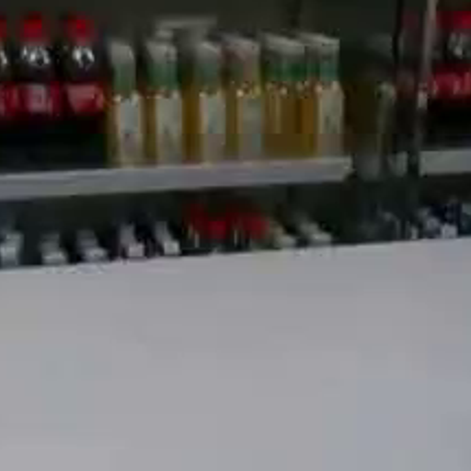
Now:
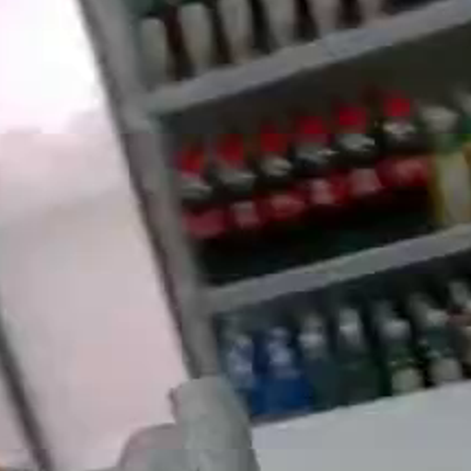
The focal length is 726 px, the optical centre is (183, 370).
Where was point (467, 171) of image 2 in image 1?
[141, 114]
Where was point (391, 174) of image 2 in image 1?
[65, 98]
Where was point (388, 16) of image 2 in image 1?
out of view
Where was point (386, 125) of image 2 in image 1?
[67, 47]
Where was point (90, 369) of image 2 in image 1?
out of view
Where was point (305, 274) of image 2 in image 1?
out of view
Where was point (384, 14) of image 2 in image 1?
out of view
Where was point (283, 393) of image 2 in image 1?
out of view
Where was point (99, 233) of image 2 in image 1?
out of view
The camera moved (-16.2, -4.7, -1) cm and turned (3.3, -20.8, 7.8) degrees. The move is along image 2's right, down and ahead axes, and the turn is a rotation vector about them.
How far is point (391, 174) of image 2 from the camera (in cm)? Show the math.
Same point in image 1: (65, 98)
Lens distortion: small
Corrected for the turn = (65, 98) rotated by (-3.3, 20.8, -7.8) degrees = (298, 145)
Disparity in x = 298 - 391 = -93 px
Pixels from centre = 298 - 183 = 115 px
Depth = (focal length · move right - pixels from centre · move ahead) / disparity = (726 · (-16.2) - 115 · (-1)) / (-93) = (-11761.2 - (-115)) / (-93) = -11646.2 / (-93) = 125.2 cm
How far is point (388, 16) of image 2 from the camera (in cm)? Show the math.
Same point in image 1: out of view, so can't triangulate
Depth ≈ 117.8 cm
